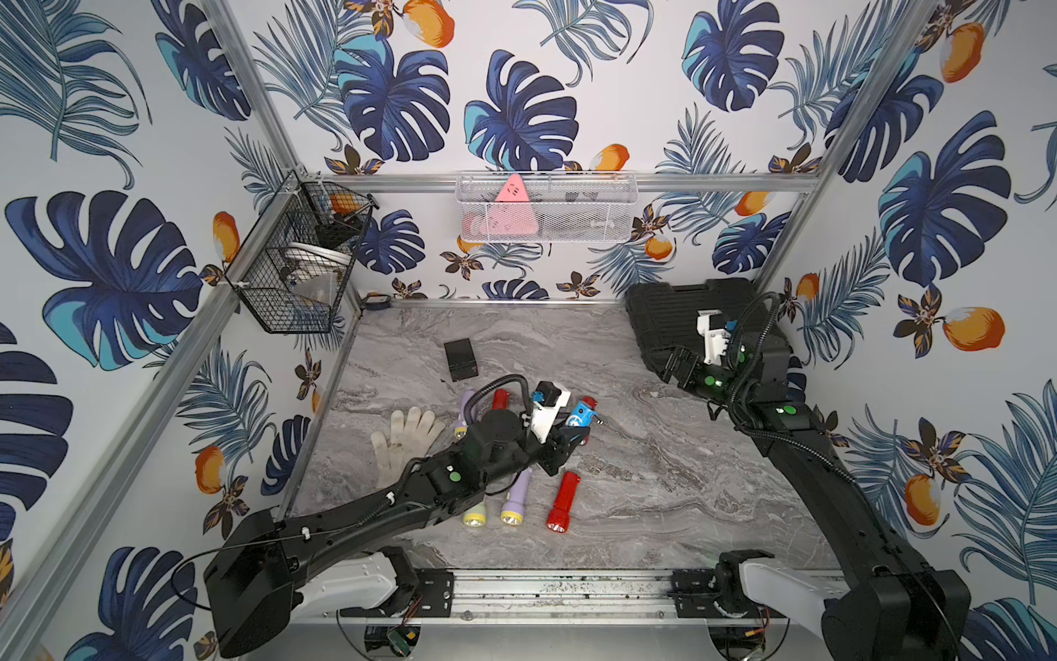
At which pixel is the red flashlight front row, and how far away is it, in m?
(558, 519), 0.813 m
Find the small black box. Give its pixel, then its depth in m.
(459, 354), 1.074 m
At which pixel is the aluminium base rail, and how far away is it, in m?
(513, 597), 0.772 m
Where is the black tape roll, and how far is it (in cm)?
(373, 301), 124.7 cm
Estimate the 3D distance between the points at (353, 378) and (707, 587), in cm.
93.4
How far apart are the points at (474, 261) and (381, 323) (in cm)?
33.0
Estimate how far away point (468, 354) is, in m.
1.074
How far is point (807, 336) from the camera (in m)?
1.012
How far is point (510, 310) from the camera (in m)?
1.227
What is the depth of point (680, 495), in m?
0.883
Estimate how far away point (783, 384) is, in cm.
59.4
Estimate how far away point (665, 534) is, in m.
0.835
